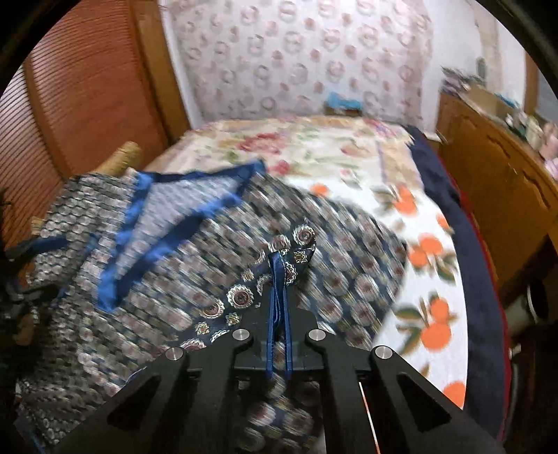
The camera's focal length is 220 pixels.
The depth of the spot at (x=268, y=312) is 8.6 centimeters.
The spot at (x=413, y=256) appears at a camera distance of 17.8 centimeters.
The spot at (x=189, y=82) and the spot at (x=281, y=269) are 210.3 centimeters apart.
